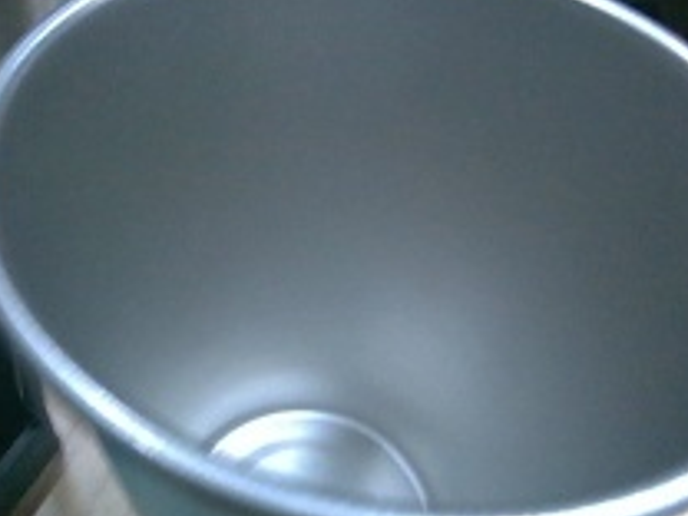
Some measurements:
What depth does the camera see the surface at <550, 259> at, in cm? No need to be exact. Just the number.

10

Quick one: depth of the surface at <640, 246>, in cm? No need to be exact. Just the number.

9

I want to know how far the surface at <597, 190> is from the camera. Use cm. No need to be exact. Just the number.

10

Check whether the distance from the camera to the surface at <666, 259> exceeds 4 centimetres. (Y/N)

Y.

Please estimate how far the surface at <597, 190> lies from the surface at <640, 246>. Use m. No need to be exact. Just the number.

0.01

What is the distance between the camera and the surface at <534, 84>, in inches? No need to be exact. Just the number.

4

